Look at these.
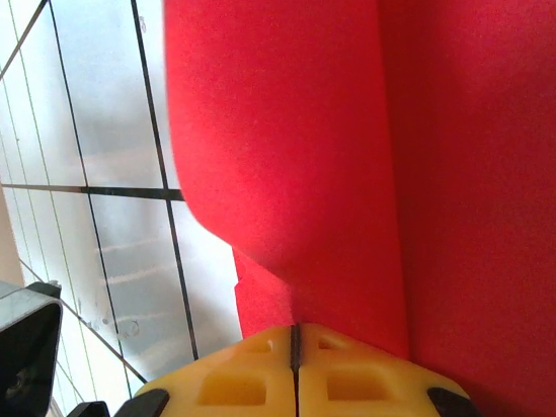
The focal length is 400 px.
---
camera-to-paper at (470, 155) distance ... 5.8 centimetres.
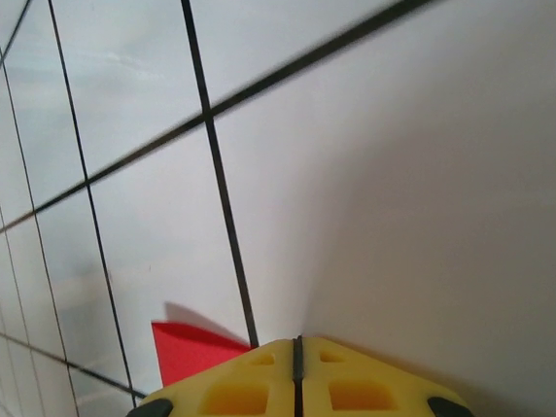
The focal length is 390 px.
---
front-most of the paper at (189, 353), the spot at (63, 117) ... The paper at (189, 353).
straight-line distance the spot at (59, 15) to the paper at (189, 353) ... 15.9 centimetres.
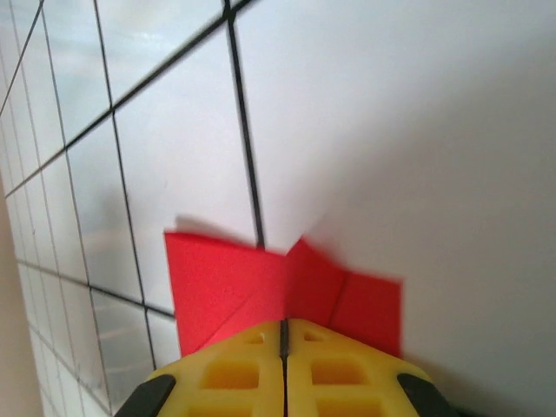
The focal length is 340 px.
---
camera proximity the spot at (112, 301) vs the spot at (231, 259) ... The spot at (231, 259).
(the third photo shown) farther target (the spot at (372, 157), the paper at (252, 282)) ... The paper at (252, 282).
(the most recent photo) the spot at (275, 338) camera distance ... 7.7 centimetres.
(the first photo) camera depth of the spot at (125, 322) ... 21.4 centimetres.
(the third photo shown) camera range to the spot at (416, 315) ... 6.9 centimetres.
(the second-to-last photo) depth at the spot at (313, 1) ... 8.0 centimetres.
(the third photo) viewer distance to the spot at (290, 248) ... 9.3 centimetres.
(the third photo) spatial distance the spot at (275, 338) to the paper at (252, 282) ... 2.9 centimetres.
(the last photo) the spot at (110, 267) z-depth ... 20.7 centimetres.
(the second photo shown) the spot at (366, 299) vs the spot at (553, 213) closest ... The spot at (553, 213).
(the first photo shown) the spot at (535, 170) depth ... 5.2 centimetres.
